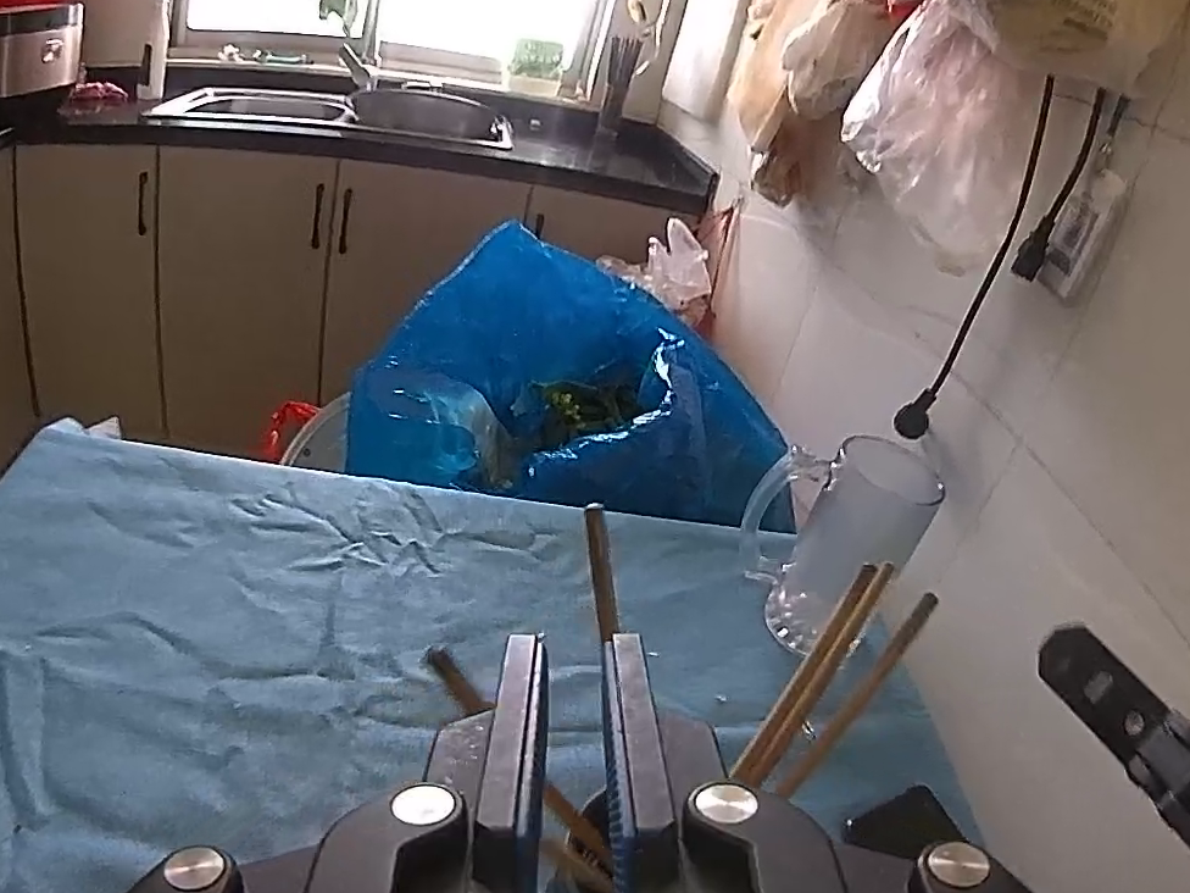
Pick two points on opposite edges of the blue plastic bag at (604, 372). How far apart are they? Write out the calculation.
True size ≈ 39.3 cm
Opposite edges: (388, 342), (749, 393)
Size in pixels = √((749 - 388)² + (393 - 342)²) = 365 px
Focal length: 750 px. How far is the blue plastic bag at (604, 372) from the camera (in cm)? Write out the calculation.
Distance from the camera = focal length × true size / size in pixels = 750 × 39.3 / 365 = 80.8 cm
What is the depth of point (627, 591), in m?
0.535
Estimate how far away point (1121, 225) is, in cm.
46.0
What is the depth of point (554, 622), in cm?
49.3
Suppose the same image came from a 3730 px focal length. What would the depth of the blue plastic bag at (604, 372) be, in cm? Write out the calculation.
Distance from the camera = focal length × true size / size in pixels = 3730 × 39.3 / 365 = 401.6 cm
